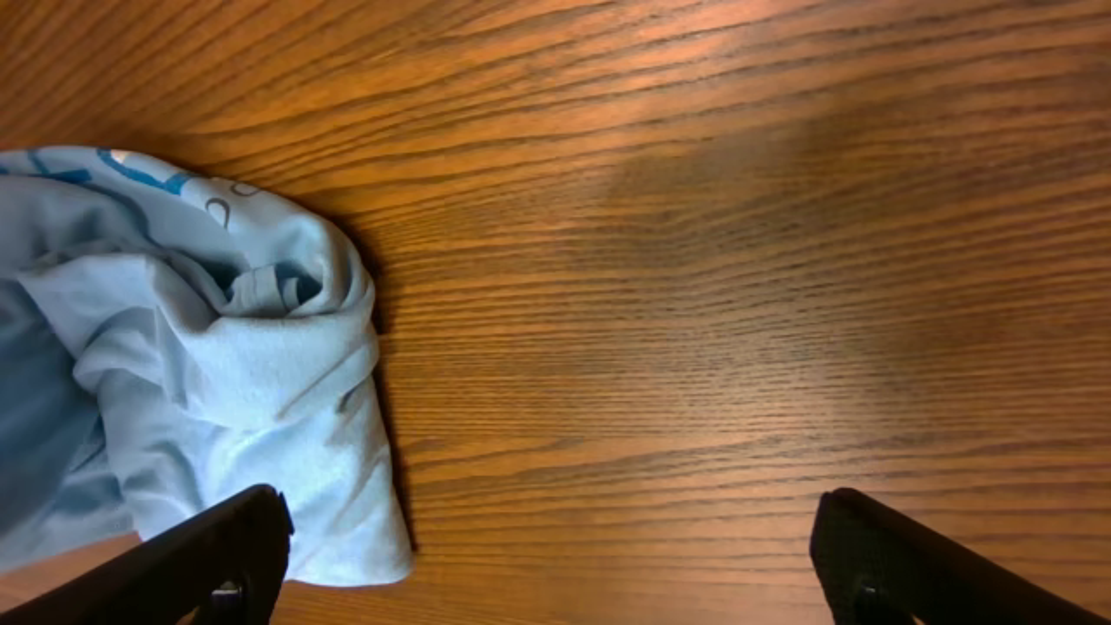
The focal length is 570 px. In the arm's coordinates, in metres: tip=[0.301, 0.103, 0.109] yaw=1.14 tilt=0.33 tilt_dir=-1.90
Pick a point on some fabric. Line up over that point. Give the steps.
Fabric: at (191, 348)
Going straight down, the gripper lands at: (661, 266)
Gap right in the image ≈ -0.177 m
Gap up in the image ≈ -0.042 m
Image right, in the arm's axes = (cos(yaw), sin(yaw)) = (cos(1.14), sin(1.14)) = (0.418, 0.909)
Image up, in the arm's axes = (-sin(yaw), cos(yaw)) = (-0.909, 0.418)
Move = gap right × image right + gap up × image up = -0.177 × (0.418, 0.909) + (-0.042) × (-0.909, 0.418) = (-0.036, -0.178) m
New position = tip + move = (0.301, 0.103) + (-0.036, -0.178) = (0.265, -0.075) m
Length of the move = √((-0.036)² + (-0.178)²) = 0.182 m
Lined up before the move (within 0.02 m)? 0.182 ≥ 0.02, so no
